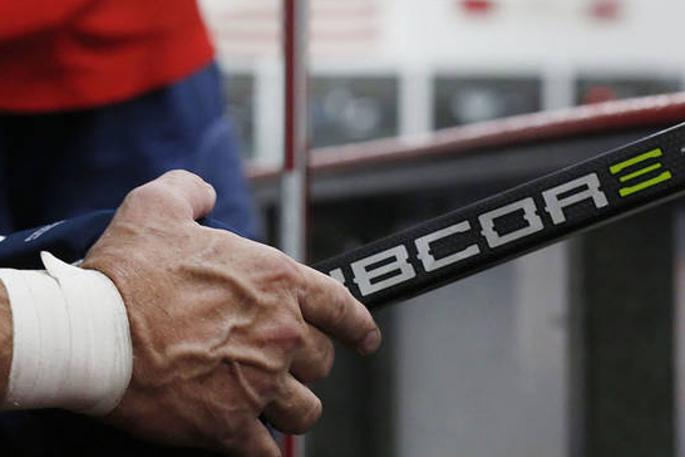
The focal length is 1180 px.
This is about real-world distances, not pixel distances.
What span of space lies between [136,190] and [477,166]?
0.63 metres

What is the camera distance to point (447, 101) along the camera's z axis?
21.1 ft

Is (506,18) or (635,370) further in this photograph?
(506,18)

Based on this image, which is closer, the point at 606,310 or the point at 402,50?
the point at 606,310

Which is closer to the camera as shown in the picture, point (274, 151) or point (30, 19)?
point (30, 19)

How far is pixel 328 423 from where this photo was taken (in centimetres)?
174

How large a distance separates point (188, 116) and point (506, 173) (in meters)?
0.32

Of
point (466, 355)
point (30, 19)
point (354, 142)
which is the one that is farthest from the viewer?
point (354, 142)

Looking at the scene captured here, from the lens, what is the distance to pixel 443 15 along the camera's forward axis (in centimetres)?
758

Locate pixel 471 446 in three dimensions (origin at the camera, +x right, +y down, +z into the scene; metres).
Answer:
(0.17, 0.28, 1.53)

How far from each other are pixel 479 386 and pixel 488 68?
20.1 ft

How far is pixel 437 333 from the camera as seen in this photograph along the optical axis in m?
1.64

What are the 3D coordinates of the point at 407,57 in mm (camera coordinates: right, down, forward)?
(398, -1066, 7437)

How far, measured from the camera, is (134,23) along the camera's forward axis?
1.05 m

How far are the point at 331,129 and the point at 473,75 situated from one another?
43.5 inches

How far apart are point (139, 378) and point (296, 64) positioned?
0.71 m

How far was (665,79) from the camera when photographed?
23.9ft

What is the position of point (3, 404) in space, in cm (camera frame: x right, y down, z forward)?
(-17, 9, 56)

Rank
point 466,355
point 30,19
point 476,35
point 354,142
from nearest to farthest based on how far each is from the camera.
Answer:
point 30,19
point 466,355
point 354,142
point 476,35

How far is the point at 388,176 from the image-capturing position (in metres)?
1.48

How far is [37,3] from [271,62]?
240 inches

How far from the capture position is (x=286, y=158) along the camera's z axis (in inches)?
49.4

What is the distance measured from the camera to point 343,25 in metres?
7.27
